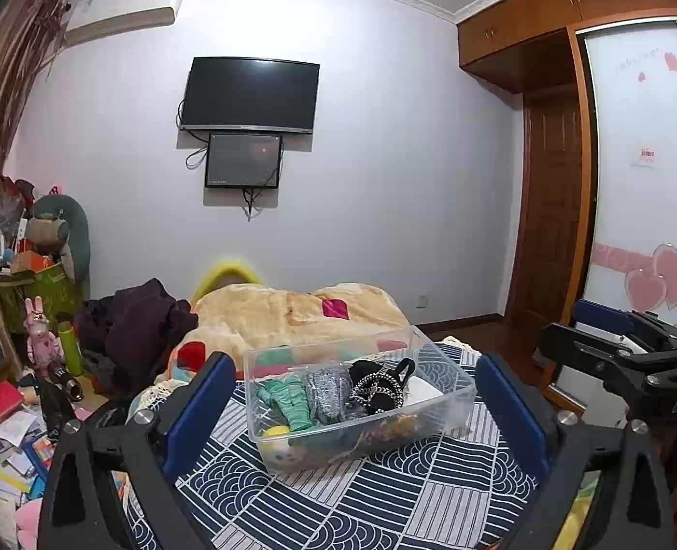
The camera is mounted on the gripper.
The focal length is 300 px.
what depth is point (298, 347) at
About 16.0 in from the camera.
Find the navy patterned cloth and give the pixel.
(356, 514)
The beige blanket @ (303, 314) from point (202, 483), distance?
Somewhere around 26.1 in.
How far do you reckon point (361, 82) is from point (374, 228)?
About 37.4 in apart.
